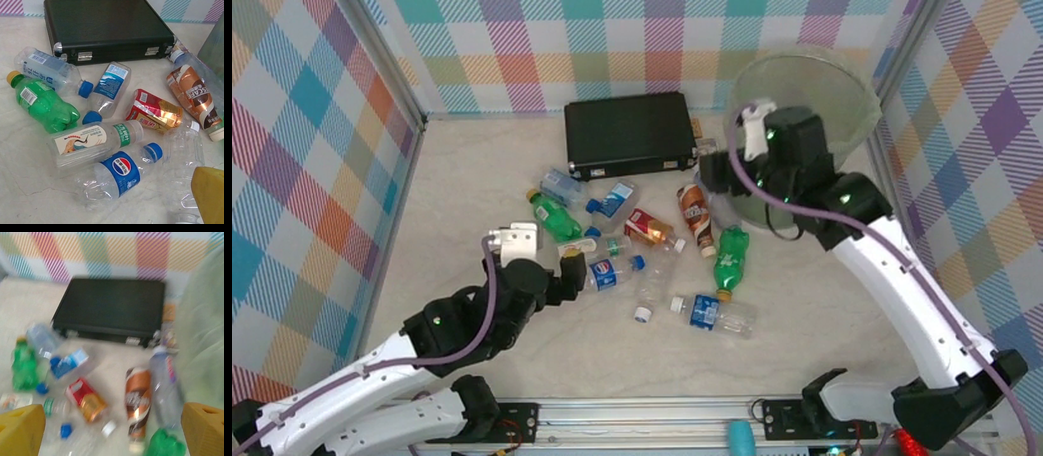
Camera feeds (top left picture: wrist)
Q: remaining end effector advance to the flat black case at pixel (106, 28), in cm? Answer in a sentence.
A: Along the gripper's pointing direction, the flat black case at pixel (106, 28) lies ahead of the fingertips by 42.2 cm.
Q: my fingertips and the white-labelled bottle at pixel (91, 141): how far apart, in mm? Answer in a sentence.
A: The distance from the fingertips to the white-labelled bottle at pixel (91, 141) is 200 mm.
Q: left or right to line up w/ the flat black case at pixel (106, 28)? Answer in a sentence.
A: The lateral correction needed for the flat black case at pixel (106, 28) is to the right.
